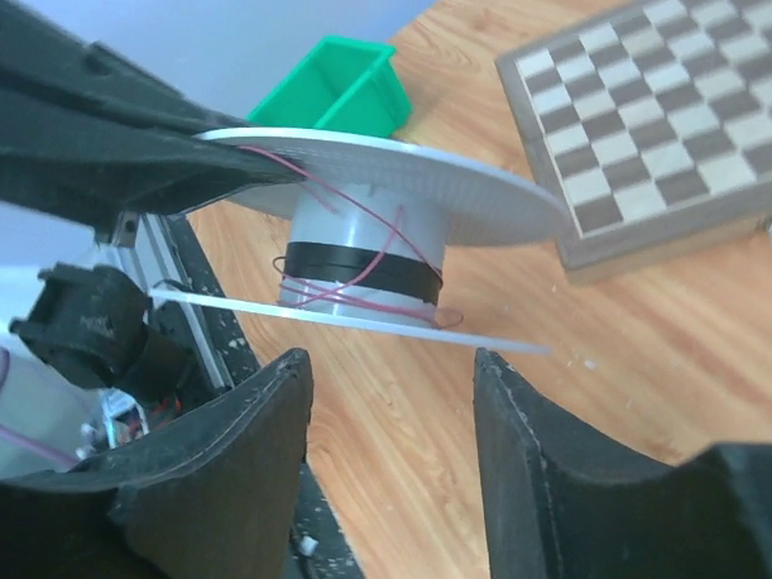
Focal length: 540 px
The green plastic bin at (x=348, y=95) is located 0.446 metres from the end effector's fingertips.
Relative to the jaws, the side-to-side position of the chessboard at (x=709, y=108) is 0.241 metres to the right.
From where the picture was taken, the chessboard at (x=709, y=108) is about 0.422 metres away.
